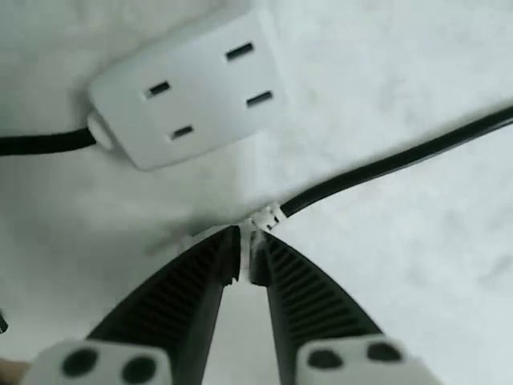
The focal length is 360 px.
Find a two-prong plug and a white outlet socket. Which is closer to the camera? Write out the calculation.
Two-prong plug: at (266, 215), depth ≈ 13.8 cm
White outlet socket: at (189, 88), depth ≈ 10.4 cm
Comparison: 10.4 < 13.8
Closer to the camera: white outlet socket
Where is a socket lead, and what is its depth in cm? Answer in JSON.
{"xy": [40, 143], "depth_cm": 12.1}
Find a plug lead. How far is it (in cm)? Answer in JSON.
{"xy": [400, 160], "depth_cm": 12.7}
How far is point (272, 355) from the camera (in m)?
0.19
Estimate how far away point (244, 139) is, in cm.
12.4
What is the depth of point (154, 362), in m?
0.07
